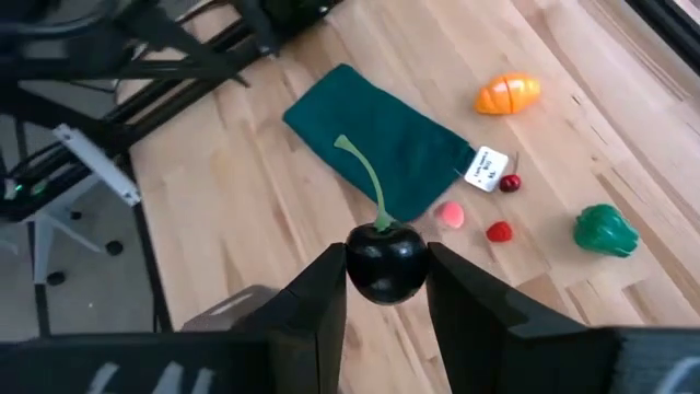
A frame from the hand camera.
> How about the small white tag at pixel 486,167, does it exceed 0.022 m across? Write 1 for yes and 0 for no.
1
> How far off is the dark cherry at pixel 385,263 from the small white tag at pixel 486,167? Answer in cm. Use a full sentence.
Going straight from the small white tag at pixel 486,167 to the dark cherry at pixel 385,263 covers 35.9 cm.
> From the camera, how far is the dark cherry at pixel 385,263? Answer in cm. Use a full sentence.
The distance between the lens and the dark cherry at pixel 385,263 is 9.7 cm.
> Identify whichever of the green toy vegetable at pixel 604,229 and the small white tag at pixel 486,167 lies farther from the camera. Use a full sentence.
Of the green toy vegetable at pixel 604,229 and the small white tag at pixel 486,167, the more remote from the camera is the small white tag.
